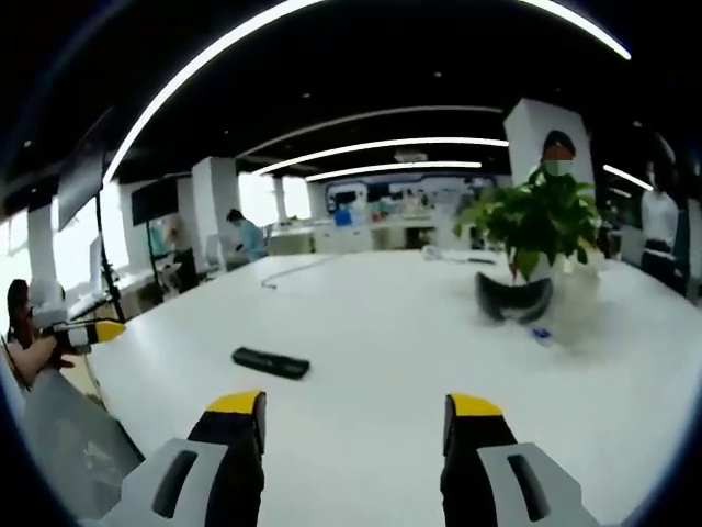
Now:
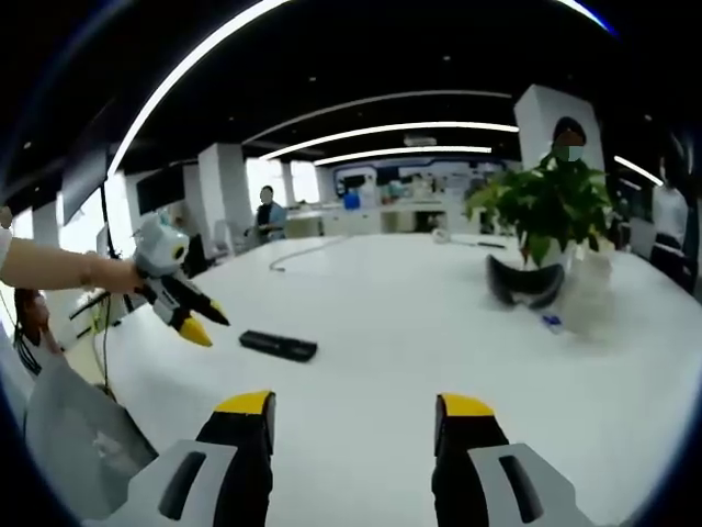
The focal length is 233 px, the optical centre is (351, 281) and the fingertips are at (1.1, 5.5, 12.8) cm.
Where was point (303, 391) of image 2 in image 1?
[296, 407]
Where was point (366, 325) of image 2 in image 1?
[358, 342]
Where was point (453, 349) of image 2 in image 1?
[443, 365]
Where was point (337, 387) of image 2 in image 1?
[330, 402]
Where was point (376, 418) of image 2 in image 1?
[370, 432]
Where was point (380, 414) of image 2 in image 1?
[373, 428]
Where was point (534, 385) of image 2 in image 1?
[525, 397]
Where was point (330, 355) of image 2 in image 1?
[323, 372]
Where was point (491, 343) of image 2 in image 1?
[481, 358]
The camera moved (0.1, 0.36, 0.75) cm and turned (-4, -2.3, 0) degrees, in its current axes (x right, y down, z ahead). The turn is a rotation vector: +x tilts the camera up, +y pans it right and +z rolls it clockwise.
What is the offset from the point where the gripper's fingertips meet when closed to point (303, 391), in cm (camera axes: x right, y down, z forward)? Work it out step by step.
Same point in image 1: (296, 407)
Lens distortion: too large to triangulate
Estimated depth: about 26.3 cm
Right of the camera: about -6.0 cm
Down from the camera: about 13.7 cm
From the fingertips = (right, down, depth) - fingertips = (-6.0, 13.7, 26.3) - (1.1, 5.5, 12.8) = (-7.1, 8.2, 13.5) cm
Would closing now pinch that exact spot? no
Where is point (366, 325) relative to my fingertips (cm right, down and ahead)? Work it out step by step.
Same point in image 1: (358, 342)
Lens distortion: small
Without the rotation = (358, 342) rotated by (4, 2.3, 0) degrees = (367, 325)
Disparity in x = 367 - 366 = 1 px, too small to triangulate
Estimated depth: about 39.3 cm
Right of the camera: about 2.6 cm
Down from the camera: about 7.6 cm
From the fingertips = (right, down, depth) - fingertips = (2.6, 7.6, 39.3) - (1.1, 5.5, 12.8) = (1.5, 2.1, 26.5) cm
Would closing now pinch that exact spot? no
